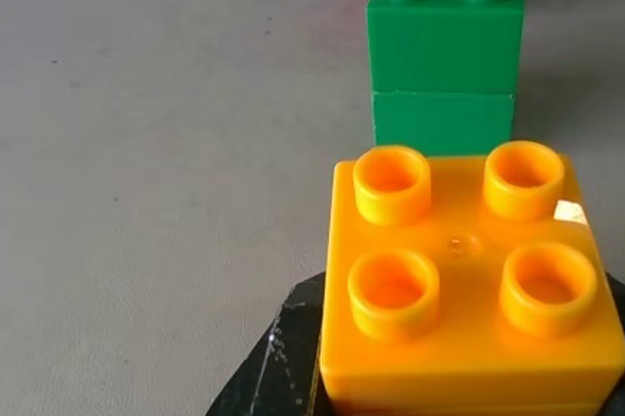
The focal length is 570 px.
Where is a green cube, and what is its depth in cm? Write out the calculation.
Location: (446, 10)
Edge pixels: (366, 13), (522, 16)
Span in pixels = √((522 − 366)² + (16 − 13)²) = 156 px
True span ≈ 3.2 cm
Distance from the camera = focal length × true span / span in pixels = 570 × 3.2 / 156 = 11.7 cm
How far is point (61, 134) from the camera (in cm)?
15.6
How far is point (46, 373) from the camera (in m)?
0.105
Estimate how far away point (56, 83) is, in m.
0.174
